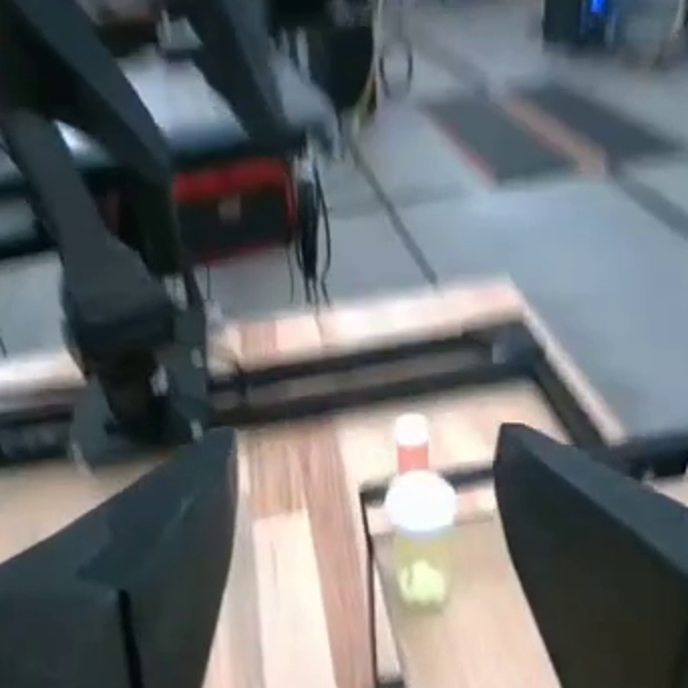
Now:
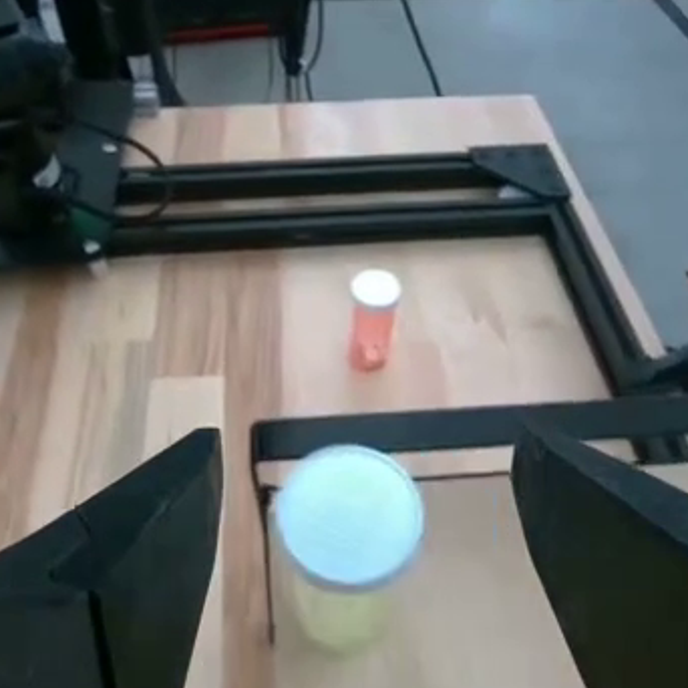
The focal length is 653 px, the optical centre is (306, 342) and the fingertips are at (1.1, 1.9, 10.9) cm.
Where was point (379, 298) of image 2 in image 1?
[413, 437]
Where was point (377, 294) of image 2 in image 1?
[411, 435]
